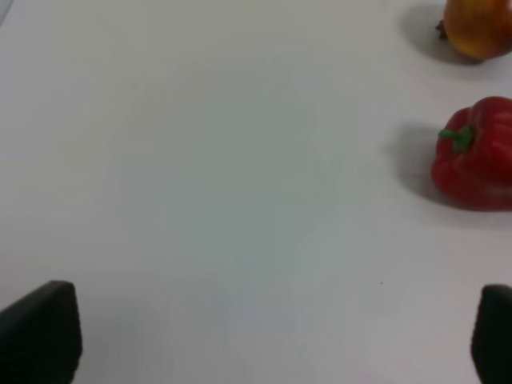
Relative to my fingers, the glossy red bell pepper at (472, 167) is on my right.
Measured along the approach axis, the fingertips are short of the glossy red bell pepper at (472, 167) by 18.8 cm.
